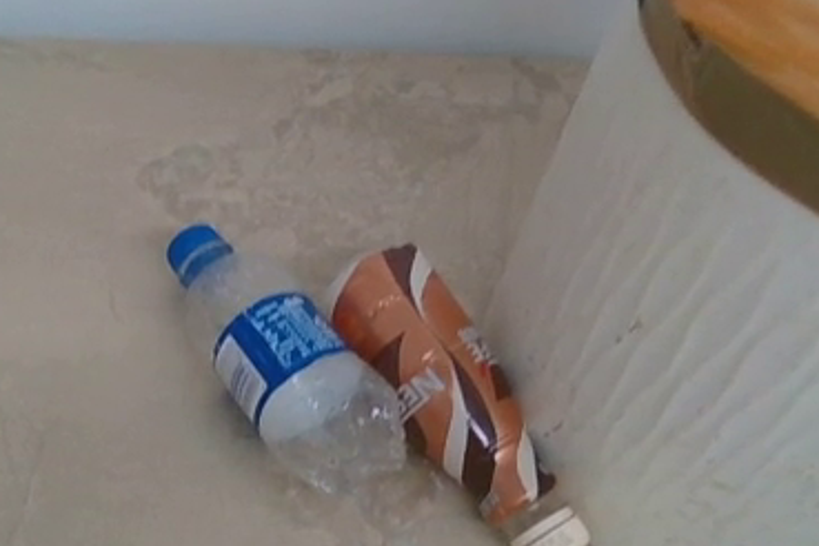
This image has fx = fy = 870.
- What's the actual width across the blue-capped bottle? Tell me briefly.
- roughly 5.4 centimetres
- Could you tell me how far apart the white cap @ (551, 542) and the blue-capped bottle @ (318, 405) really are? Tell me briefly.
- Estimated: 11.7 centimetres.
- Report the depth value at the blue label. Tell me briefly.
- It's roughly 37.9 centimetres from the lens.
